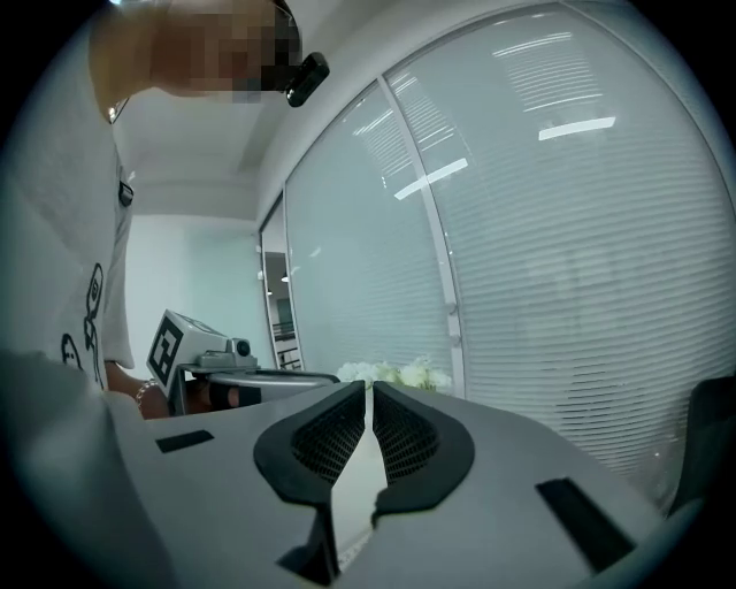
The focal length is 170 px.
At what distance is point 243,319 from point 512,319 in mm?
2056

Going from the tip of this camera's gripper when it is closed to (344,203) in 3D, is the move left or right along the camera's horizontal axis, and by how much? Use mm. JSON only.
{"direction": "left", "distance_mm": 104}

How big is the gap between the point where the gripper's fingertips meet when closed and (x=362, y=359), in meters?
0.678

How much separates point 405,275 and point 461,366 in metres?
0.337

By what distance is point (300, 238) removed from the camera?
1.026 metres

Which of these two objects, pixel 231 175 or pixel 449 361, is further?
pixel 231 175

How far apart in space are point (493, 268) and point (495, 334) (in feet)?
0.580

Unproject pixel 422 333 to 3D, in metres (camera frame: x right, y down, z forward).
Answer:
(0.178, 0.132, 0.548)

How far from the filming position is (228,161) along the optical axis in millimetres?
1459

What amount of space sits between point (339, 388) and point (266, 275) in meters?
2.058

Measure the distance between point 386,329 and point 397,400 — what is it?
1.894ft

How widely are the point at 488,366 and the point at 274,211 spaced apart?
6.328 feet

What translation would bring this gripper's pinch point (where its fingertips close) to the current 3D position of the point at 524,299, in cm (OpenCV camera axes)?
(39.9, -3.6, 24.2)

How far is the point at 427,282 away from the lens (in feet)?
1.737

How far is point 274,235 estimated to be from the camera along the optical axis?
70.18 inches

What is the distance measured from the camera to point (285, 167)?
113.1 centimetres

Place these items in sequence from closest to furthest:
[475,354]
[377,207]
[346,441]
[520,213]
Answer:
[346,441] < [520,213] < [475,354] < [377,207]

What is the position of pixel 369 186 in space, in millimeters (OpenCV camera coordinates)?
(5, -434, 647)

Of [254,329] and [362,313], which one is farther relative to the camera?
[254,329]

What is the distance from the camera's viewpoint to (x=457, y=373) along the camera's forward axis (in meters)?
0.460

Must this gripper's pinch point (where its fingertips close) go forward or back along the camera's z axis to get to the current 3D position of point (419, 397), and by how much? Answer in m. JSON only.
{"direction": "back", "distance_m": 0.028}

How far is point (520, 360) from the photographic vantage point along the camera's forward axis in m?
0.354

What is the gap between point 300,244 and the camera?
1026 millimetres

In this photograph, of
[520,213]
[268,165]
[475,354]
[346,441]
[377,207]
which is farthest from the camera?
[268,165]

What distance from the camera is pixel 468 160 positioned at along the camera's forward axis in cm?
40.7

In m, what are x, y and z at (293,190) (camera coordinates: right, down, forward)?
(-0.532, -0.731, 1.079)

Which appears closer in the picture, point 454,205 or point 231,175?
point 454,205
